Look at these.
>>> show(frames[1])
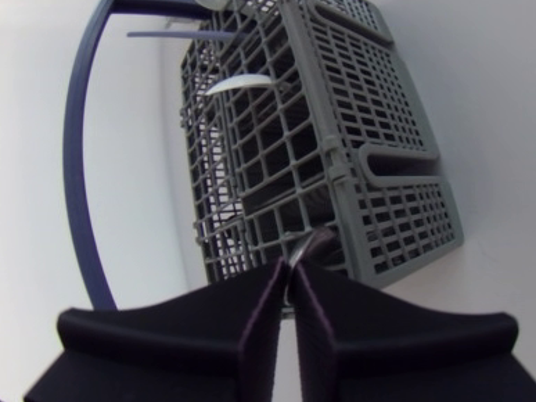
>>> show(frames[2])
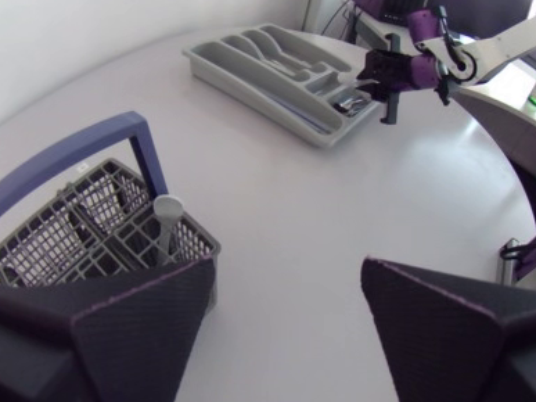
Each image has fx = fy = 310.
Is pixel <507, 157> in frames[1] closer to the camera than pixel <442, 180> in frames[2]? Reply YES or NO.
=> YES.
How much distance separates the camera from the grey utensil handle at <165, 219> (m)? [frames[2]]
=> 0.240 meters.
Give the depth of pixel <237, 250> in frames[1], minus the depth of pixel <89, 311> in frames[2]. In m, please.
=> 0.147 meters.
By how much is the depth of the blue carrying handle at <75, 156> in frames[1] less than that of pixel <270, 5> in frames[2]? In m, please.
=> 0.898 meters.
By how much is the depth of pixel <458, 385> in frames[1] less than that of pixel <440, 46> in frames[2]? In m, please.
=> 0.329 meters.
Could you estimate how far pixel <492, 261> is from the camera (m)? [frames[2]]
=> 0.407 meters.
